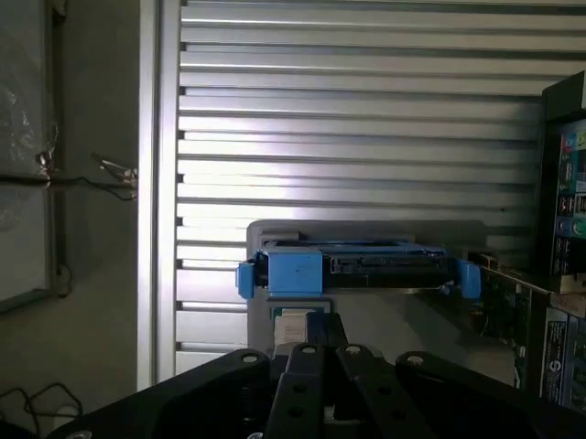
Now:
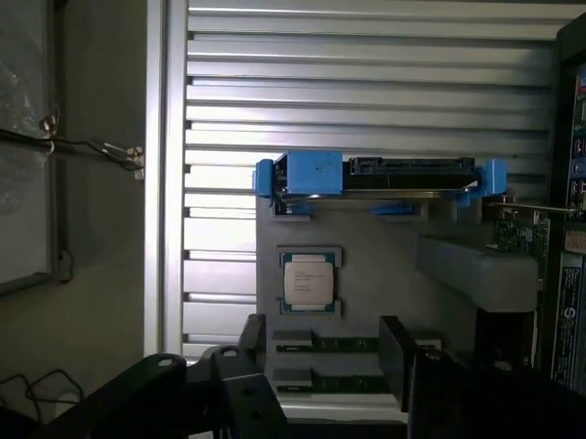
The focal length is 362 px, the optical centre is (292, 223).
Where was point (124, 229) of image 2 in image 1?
[123, 244]
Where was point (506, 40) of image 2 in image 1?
[493, 96]
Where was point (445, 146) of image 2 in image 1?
[433, 200]
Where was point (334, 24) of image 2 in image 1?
[324, 79]
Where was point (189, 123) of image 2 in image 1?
[181, 176]
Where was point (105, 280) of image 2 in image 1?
[104, 294]
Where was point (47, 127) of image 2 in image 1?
[43, 161]
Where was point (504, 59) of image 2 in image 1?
[492, 114]
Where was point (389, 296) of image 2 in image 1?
[378, 347]
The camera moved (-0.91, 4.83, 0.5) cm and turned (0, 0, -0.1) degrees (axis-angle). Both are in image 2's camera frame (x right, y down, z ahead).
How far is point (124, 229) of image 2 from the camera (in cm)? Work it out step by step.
In image 1: (123, 244)
Lens distortion: small
Corrected for the turn = (123, 244) rotated by (0, 0, 0.1) degrees = (123, 244)
Shift in y = 244 - 229 = 15 px
Pixels from centre = 244 - 223 = 21 px
Depth = (focal length * move down - pixels from centre * move ahead) / shift = (362 * 4.83 - 21 * 0.5) / 15 = (1748.46 - 10.5) / 15 = 1737.96 / 15 = 115.9 cm
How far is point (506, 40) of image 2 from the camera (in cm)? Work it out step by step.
In image 1: (493, 96)
Lens distortion: small
Corrected for the turn = (493, 96) rotated by (0, 0, 0.1) degrees = (493, 96)
Shift in y = 96 - 40 = 56 px
Pixels from centre = 96 - 223 = -127 px
Depth = (focal length * move down - pixels from centre * move ahead) / shift = (362 * 4.83 - (-127) * 0.5) / 56 = (1748.46 - (-63.5)) / 56 = 1811.96 / 56 = 32.4 cm
